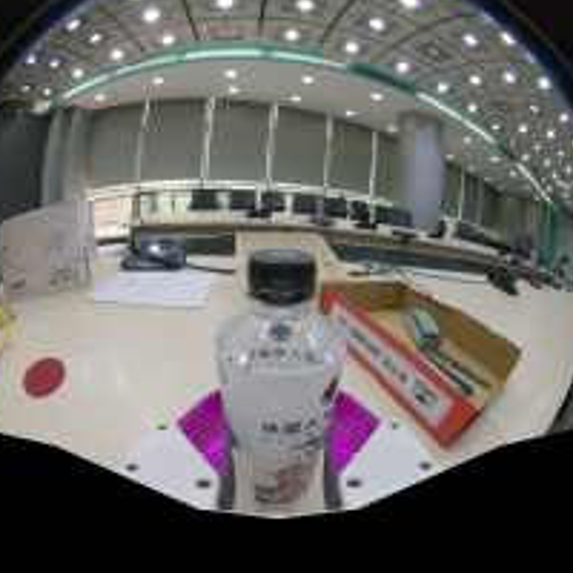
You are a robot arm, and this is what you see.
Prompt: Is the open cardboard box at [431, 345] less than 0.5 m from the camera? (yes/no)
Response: Yes.

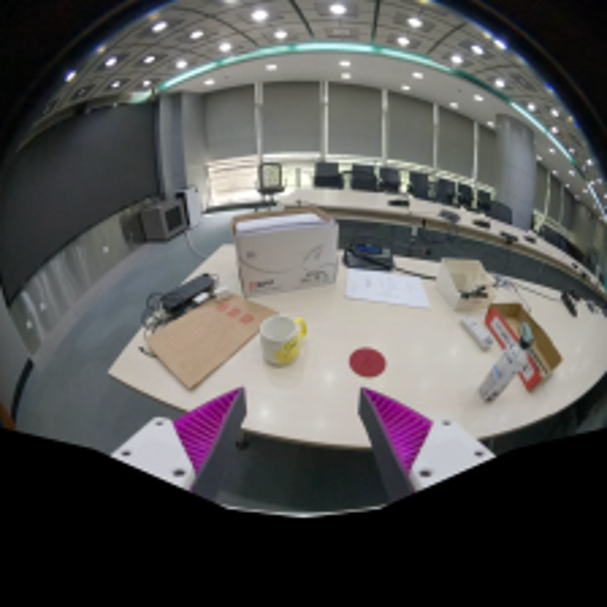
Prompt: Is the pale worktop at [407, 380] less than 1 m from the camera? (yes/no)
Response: Yes.

